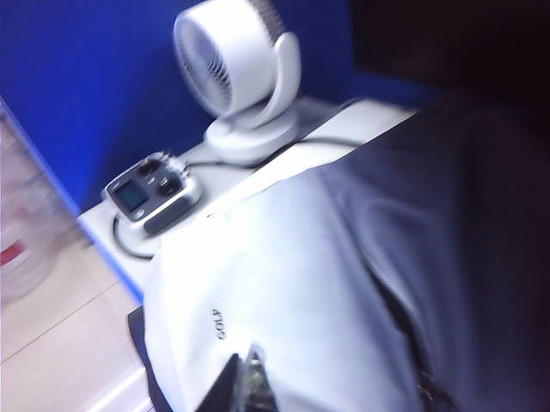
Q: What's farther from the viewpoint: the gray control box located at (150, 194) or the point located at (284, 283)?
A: the gray control box
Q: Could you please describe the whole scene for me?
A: A small white fan and a pale device with a dark screen and knobs sit on a light surface beside a blue panel. A large piece of white and dark fabric spreads across the foreground, and a dark cable runs behind it. The image is tilted and somewhat blurry, with a pale tiled floor at the lower left.
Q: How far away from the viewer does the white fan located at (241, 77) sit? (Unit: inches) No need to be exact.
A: ~28 inches
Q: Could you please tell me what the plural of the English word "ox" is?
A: Oxen
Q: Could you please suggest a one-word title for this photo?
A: Workspace
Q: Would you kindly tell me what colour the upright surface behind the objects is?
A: The upright surface behind the objects is a deep blue.
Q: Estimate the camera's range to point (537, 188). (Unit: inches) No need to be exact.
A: ~13 inches
